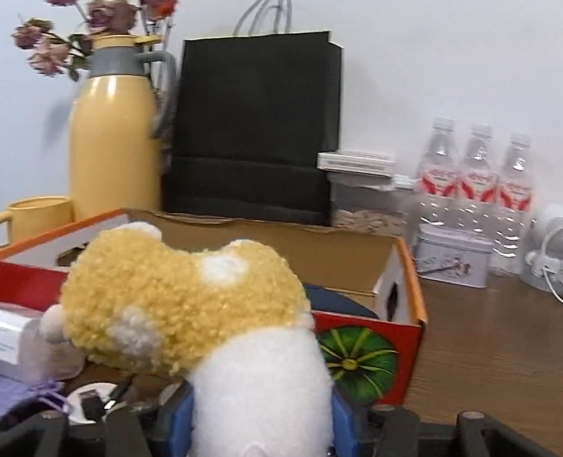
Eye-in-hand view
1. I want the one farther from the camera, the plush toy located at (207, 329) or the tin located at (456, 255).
Looks like the tin.
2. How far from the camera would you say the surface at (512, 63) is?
Somewhere near 0.553 m.
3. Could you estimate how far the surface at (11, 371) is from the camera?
The depth is 0.197 m.
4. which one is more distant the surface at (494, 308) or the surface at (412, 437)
The surface at (494, 308) lies farther out.
